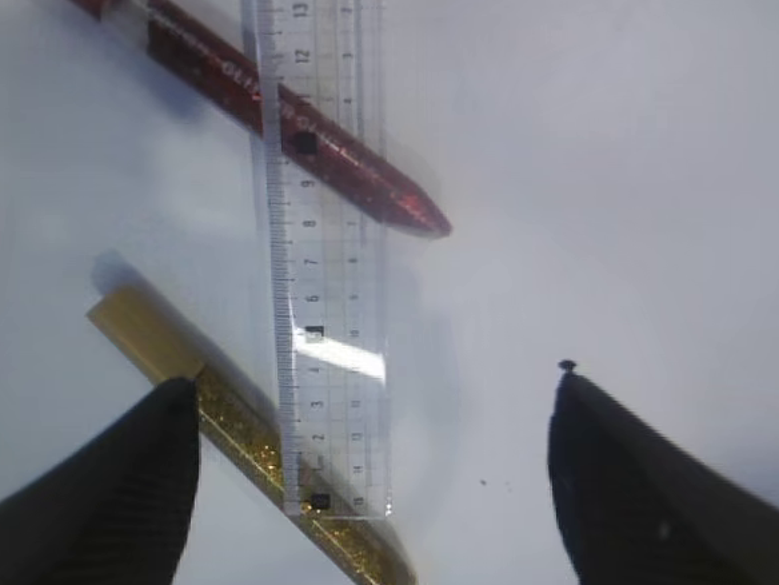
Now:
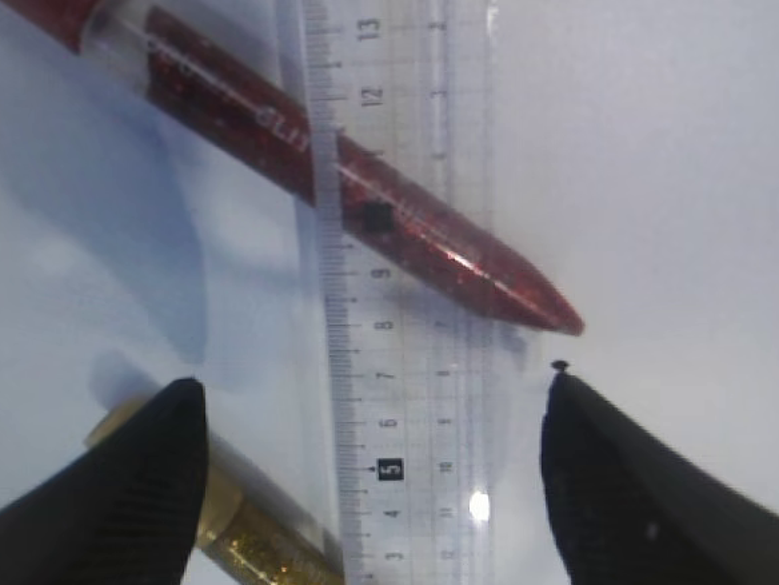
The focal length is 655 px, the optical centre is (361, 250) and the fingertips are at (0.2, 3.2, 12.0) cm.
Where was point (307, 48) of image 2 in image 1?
[258, 21]
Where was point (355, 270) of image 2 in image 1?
[290, 181]
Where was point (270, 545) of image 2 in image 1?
[224, 401]
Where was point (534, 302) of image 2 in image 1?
[417, 211]
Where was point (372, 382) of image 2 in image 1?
[301, 266]
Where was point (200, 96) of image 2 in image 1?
[184, 53]
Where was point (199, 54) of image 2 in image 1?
[183, 23]
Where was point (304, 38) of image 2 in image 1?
[256, 14]
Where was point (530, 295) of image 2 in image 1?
[414, 206]
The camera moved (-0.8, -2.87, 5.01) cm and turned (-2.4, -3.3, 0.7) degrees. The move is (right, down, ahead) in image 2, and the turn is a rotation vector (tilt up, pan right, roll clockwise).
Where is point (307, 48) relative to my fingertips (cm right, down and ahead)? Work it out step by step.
In image 1: (258, 21)
Lens distortion: small
Without the rotation = (258, 21) rotated by (2.4, 3.3, -0.7) degrees = (292, -7)
Disparity in y = -7 − 48 = -55 px
Pixels from centre = -7 − 250 = -257 px
Depth = (focal length × move down − pixels from centre × move ahead) / disparity = (655 × (-2.87) − (-257) × 5.01) / (-55) = (-1879.85 − (-1287.57)) / (-55) = -592.28 / (-55) = 10.8 cm
Right of the camera = (x − centre x) × depth / focal length = (307 − 361) × 10.8 / 655 = -0.9 cm
Down from the camera = (y − centre y) × depth / focal length = (48 − 250) × 10.8 / 655 = -3.3 cm
Offset = (right, down, depth) − fingertips = (-0.9, -3.3, 10.8) − (0.2, 3.2, 12.0) = (-1.1, -6.5, -1.2) cm
Would closing now pinch that exact spot? no
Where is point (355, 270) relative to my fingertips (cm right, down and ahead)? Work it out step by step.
In image 1: (290, 181)
Lens distortion: small
Without the rotation = (290, 181) rotated by (2.4, 3.3, -0.7) degrees = (327, 154)
Disparity in y = 154 − 270 = -116 px
Pixels from centre = 154 − 250 = -96 px
Depth = (focal length × move down − pixels from centre × move ahead) / disparity = (655 × (-2.87) − (-96) × 5.01) / (-116) = (-1879.85 − (-480.96)) / (-116) = -1398.89 / (-116) = 12.1 cm
Right of the camera = (x − centre x) × depth / focal length = (355 − 361) × 12.1 / 655 = -0.1 cm
Down from the camera = (y − centre y) × depth / focal length = (270 − 250) × 12.1 / 655 = 0.4 cm
Offset = (right, down, depth) − fingertips = (-0.1, 0.4, 12.1) − (0.2, 3.2, 12.0) = (-0.3, -2.8, 0.1) cm
Would closing now pinch that exact spot? no
